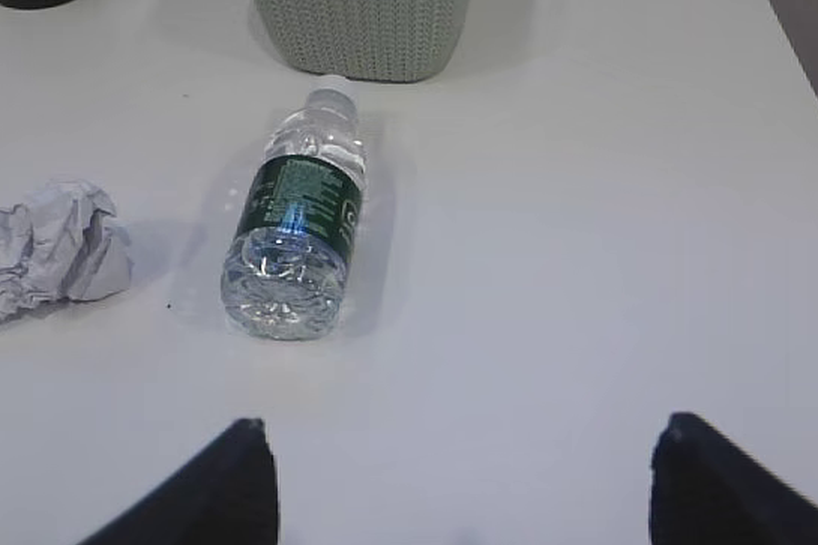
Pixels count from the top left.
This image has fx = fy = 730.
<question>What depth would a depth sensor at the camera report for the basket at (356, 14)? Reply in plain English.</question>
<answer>47.4 cm from the camera.</answer>
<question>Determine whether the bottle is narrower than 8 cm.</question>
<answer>yes</answer>
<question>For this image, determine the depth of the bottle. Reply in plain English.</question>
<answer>Depth: 35.5 cm.</answer>
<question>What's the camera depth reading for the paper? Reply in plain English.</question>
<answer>The paper sits about 36.0 cm away.</answer>
